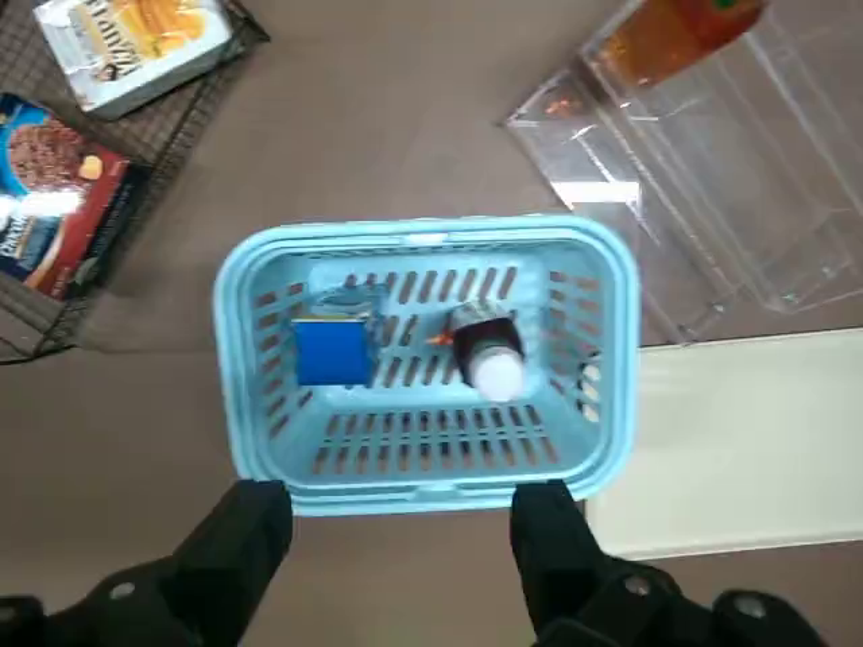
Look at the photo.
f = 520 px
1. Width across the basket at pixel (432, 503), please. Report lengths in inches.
My estimate is 13 inches.
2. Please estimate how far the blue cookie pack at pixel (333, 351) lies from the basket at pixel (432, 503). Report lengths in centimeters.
About 15 centimeters apart.
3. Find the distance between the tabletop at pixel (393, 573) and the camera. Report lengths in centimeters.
Close to 64 centimeters.
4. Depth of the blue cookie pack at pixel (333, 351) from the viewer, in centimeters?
Its depth is about 40 centimeters.
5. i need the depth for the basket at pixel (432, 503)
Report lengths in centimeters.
Around 42 centimeters.
